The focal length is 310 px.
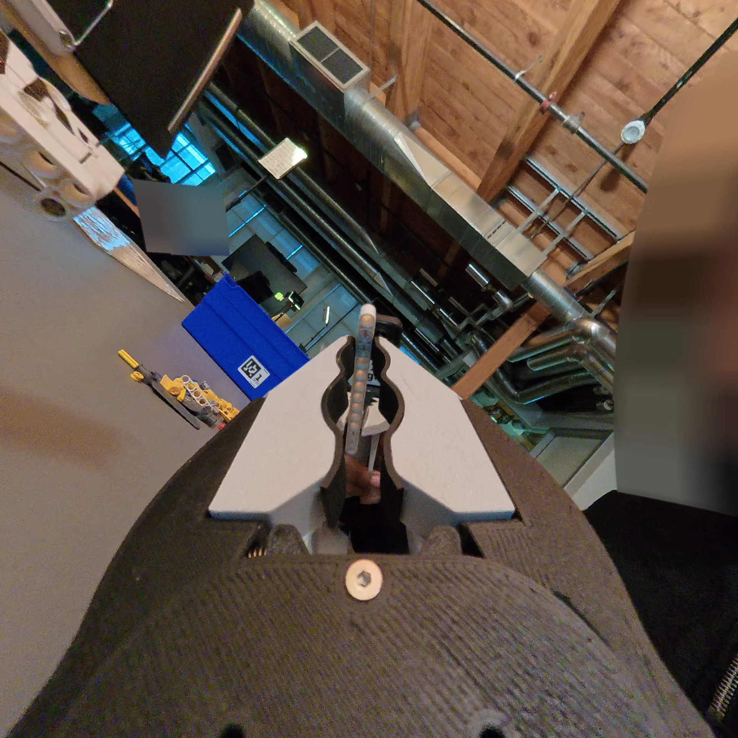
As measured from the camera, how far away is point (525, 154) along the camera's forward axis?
2733 mm

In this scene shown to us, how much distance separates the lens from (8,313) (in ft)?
0.55

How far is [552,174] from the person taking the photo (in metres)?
2.70

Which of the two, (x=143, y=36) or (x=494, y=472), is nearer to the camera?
(x=494, y=472)

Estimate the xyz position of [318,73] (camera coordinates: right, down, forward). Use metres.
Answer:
(-0.432, -2.542, 2.664)

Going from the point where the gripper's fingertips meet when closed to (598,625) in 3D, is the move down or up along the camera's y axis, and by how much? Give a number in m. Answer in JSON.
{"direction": "down", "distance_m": 0.055}

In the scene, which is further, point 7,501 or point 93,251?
point 93,251

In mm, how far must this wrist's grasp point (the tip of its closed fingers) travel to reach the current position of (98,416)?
148

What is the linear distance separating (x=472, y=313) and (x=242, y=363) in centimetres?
435.7

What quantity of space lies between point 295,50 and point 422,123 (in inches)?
54.79

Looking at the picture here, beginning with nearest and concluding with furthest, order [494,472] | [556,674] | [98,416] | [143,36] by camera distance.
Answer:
[556,674], [494,472], [98,416], [143,36]

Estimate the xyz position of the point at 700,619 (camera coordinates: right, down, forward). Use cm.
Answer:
(22.5, 17.0, 21.1)

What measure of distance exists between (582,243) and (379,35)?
2777 millimetres

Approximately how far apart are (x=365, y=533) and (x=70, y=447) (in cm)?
26.7

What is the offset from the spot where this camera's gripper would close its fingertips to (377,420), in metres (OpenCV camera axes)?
(0.006, 0.050, 0.061)

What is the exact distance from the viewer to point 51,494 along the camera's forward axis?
0.11m

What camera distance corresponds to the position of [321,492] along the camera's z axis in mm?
69

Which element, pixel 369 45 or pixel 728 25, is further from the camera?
pixel 369 45

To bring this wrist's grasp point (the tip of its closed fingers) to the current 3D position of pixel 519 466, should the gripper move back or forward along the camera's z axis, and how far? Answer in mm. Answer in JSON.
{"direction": "back", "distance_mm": 79}

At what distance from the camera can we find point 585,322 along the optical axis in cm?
237.2

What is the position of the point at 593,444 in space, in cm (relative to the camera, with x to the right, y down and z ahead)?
(225.6, 76.2, 310.9)

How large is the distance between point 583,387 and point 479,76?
3.17 meters

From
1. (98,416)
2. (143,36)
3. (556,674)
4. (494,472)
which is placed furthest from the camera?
(143,36)

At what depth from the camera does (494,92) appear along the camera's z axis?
8.410ft

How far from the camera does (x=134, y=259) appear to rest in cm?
55.5

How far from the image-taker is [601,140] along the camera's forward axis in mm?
2247

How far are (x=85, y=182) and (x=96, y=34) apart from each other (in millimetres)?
396
